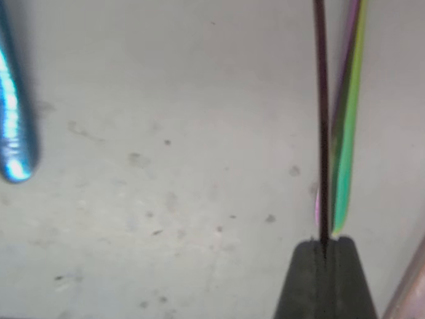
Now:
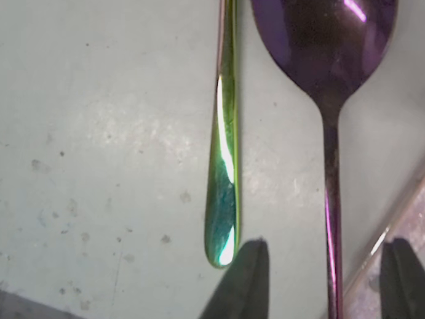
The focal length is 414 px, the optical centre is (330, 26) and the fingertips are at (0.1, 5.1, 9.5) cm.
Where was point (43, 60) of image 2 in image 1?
[159, 42]
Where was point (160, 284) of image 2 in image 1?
[259, 271]
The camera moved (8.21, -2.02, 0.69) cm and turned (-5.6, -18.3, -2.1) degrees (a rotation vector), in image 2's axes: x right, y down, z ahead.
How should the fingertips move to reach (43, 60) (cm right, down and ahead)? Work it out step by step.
In image 1: (159, 42)
Lens distortion: small
Corrected for the turn = (159, 42) rotated by (5.6, 18.3, 2.1) degrees = (300, -2)
Shift in x = 300 − 43 = 257 px
Pixels from centre = 300 − 330 = -30 px
Depth = (focal length × move right − pixels from centre × move ahead) / shift = (414 × 8.21 − (-30) × 0.69) / 257 = (3398.94 − (-20.7)) / 257 = 3419.64 / 257 = 13.3 cm
Right of the camera = (x − centre x) × depth / focal length = (43 − 330) × 13.3 / 414 = -9.2 cm
Down from the camera = (y − centre y) × depth / focal length = (60 − 26) × 13.3 / 414 = 1.1 cm
From the fingertips = (right, down, depth) − fingertips = (-9.2, 1.1, 13.3) − (0.1, 5.1, 9.5) = (-9.3, -4.0, 3.8) cm
Between the fingers? no
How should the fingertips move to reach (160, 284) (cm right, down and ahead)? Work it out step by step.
In image 1: (259, 271)
Lens distortion: small
Corrected for the turn = (259, 271) rotated by (5.6, 18.3, 2.1) degrees = (385, 218)
Shift in x = 385 − 160 = 225 px
Pixels from centre = 385 − 330 = 55 px
Depth = (focal length × move right − pixels from centre × move ahead) / shift = (414 × 8.21 − 55 × 0.69) / 225 = (3398.94 − 37.95) / 225 = 3360.99 / 225 = 14.9 cm
Right of the camera ≈ -6.1 cm
Down from the camera ≈ 8.7 cm
From the fingertips = (right, down, depth) − fingertips = (-6.1, 8.7, 14.9) − (0.1, 5.1, 9.5) = (-6.2, 3.6, 5.4) cm
Between the fingers? no
